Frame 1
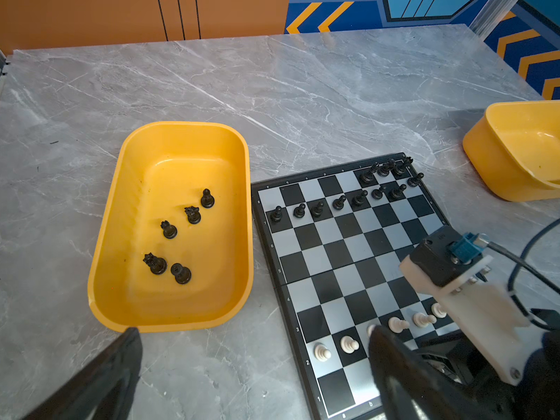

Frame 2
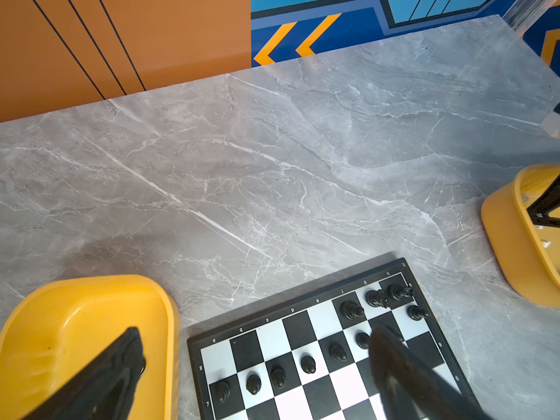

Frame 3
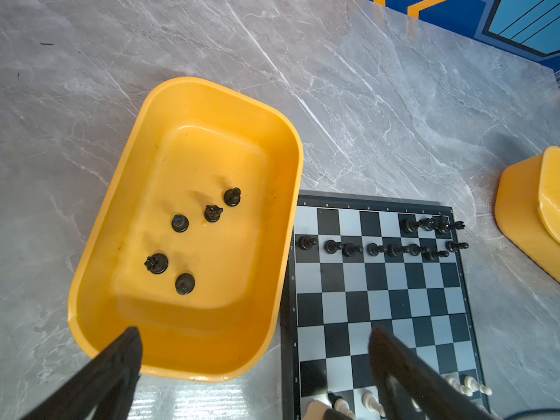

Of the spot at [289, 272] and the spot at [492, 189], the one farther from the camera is the spot at [492, 189].
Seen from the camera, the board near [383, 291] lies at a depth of 12.4 inches.
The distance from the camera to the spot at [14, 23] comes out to 9.1 inches.
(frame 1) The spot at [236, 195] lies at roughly 13.6 inches from the camera.
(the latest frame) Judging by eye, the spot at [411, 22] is 19.3 inches from the camera.
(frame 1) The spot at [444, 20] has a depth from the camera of 27.5 inches.
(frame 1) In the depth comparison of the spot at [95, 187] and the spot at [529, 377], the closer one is the spot at [529, 377].
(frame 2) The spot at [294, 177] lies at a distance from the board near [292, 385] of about 9.6 inches.
